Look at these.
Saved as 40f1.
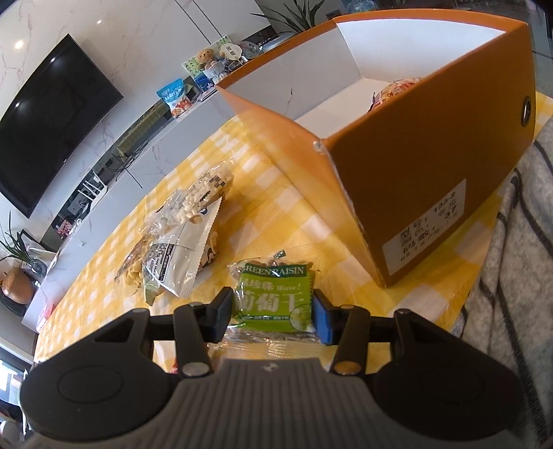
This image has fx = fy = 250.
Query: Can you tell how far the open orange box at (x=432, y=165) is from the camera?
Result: Approx. 0.101 metres
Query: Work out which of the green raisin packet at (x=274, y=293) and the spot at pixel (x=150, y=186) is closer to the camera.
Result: The green raisin packet at (x=274, y=293)
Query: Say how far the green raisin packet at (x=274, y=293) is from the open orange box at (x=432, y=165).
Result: Approx. 0.101 metres
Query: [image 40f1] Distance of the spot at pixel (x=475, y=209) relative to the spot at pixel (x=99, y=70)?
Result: Approx. 1.872 metres
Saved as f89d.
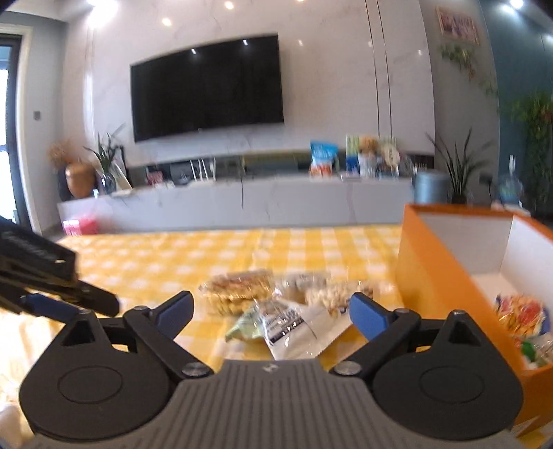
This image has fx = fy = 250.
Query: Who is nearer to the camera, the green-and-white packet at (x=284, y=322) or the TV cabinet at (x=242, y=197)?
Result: The green-and-white packet
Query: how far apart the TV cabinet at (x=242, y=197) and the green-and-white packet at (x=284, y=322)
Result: Approx. 1.507 metres
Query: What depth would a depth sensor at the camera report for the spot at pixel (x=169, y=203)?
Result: Approx. 1.756 metres
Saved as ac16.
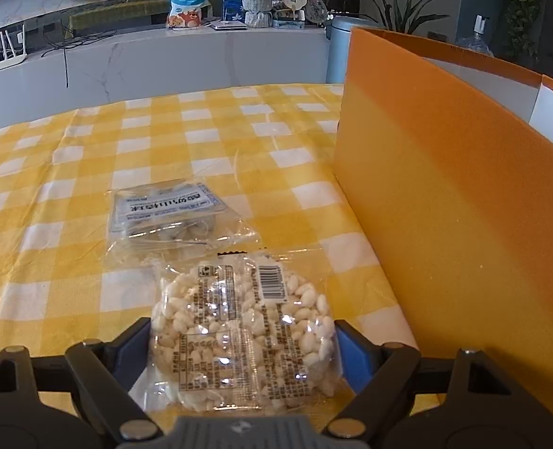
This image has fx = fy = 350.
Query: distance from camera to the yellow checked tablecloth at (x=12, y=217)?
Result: Approx. 0.205 metres
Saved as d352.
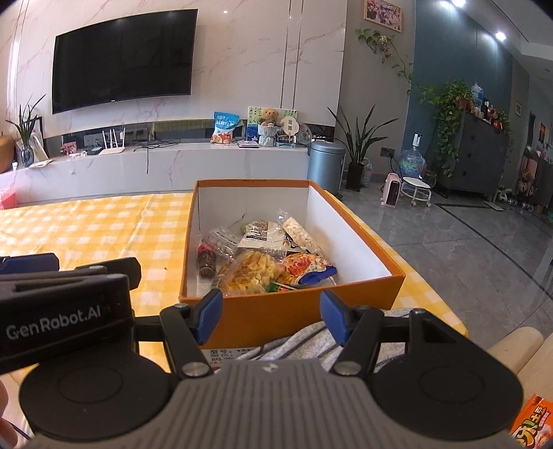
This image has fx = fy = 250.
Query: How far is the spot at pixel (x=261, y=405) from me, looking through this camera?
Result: Approx. 0.047 metres
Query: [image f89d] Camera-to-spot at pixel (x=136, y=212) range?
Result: Approx. 1.816 metres
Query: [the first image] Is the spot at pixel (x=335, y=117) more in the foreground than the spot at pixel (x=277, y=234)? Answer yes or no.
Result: No
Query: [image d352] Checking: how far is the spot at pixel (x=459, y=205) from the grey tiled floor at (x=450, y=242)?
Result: Approx. 1.095 metres
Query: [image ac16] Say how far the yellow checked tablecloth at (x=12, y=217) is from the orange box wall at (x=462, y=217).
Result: Approx. 0.273 metres
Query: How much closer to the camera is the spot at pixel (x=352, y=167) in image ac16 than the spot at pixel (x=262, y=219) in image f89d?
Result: 1.501 metres
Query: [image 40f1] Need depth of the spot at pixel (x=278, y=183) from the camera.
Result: Approx. 0.287 metres
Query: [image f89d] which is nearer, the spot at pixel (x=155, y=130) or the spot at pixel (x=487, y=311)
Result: The spot at pixel (x=487, y=311)
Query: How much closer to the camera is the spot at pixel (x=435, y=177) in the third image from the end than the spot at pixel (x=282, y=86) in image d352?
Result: 0.455 metres
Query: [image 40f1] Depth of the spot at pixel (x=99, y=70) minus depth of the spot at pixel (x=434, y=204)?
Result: Approx. 0.999 metres
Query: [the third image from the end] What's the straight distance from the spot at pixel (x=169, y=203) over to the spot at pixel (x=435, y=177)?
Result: Approx. 1.765 metres
